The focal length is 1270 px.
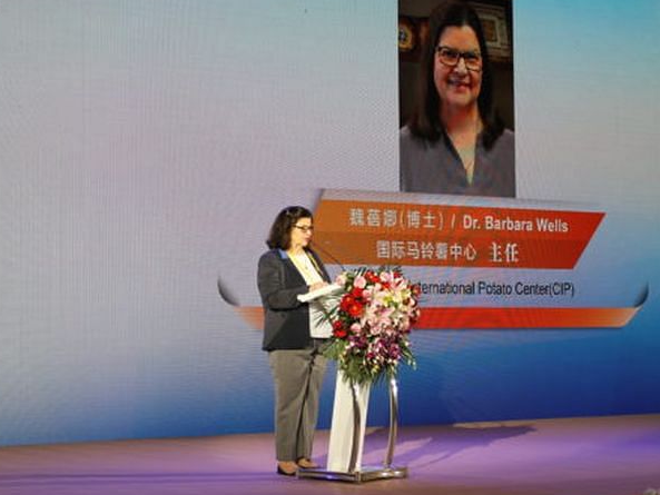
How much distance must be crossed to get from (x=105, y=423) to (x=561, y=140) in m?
3.95

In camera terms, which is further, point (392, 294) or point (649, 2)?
point (649, 2)

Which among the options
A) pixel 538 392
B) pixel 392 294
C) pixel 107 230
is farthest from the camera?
pixel 538 392

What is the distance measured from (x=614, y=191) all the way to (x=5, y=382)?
4.72 metres

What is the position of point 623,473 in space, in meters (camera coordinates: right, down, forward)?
(1.40, 1.08, 5.99)

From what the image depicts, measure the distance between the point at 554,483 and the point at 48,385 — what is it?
3395 millimetres

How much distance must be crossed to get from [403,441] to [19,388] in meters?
2.34

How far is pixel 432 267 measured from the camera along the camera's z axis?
882 centimetres

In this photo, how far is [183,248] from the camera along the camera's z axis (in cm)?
804

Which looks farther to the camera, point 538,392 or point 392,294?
point 538,392

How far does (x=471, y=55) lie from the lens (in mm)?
9035

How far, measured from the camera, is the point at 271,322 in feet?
20.0

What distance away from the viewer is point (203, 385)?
8.07 meters

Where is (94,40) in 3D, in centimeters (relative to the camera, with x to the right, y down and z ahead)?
(-145, -127, 781)

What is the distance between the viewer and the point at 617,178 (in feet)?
31.4

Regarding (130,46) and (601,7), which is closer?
(130,46)

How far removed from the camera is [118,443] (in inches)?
303

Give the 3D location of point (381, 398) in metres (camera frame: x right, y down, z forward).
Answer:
(0.35, 1.03, 8.61)

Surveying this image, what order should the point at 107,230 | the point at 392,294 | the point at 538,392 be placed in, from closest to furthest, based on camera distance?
the point at 392,294 → the point at 107,230 → the point at 538,392

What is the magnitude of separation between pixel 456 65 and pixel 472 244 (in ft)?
4.19

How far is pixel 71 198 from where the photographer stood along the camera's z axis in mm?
7721

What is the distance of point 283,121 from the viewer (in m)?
8.38

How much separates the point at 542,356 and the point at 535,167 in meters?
1.39
